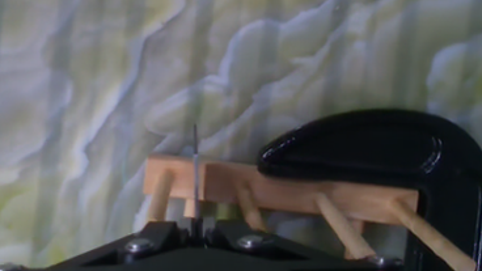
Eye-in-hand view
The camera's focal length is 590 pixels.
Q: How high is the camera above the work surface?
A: 0.345 metres.
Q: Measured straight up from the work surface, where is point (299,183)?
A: 0.017 metres.
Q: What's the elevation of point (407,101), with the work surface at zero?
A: 0.000 metres.
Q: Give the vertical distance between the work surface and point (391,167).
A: 0.015 metres.
